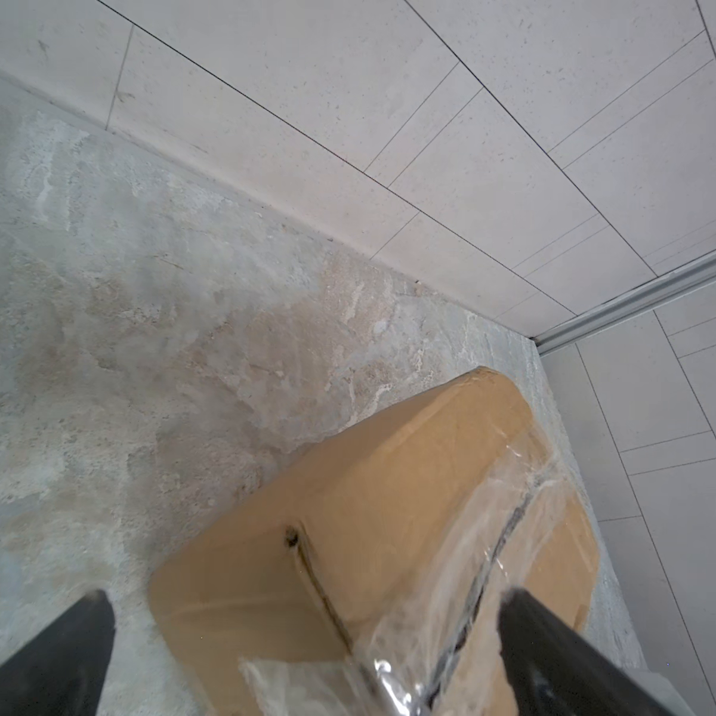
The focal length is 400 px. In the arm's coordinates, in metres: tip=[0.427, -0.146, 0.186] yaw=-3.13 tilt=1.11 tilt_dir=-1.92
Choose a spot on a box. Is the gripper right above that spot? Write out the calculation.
Box: at (349, 560)
Going straight down, the gripper lands at: (111, 627)
Offset right in the picture ≈ 0.030 m
Offset up in the picture ≈ 0.015 m
Picture right, in the arm's axes = (cos(yaw), sin(yaw)) = (cos(-3.13), sin(-3.13)) = (-1.000, -0.012)
Picture up, in the arm's axes = (-sin(yaw), cos(yaw)) = (0.012, -1.000)
Move = offset right * picture right + offset up * picture up = 0.030 * (-1.000, -0.012) + 0.015 * (0.012, -1.000) = (-0.030, -0.015) m
Goal = tip + move = (0.427, -0.146) + (-0.030, -0.015) = (0.397, -0.161) m
Distance to move = sqrt((-0.030)^2 + (-0.015)^2) = 0.034 m
Lined up (within 0.02 m)? 0.034 >= 0.02, so no
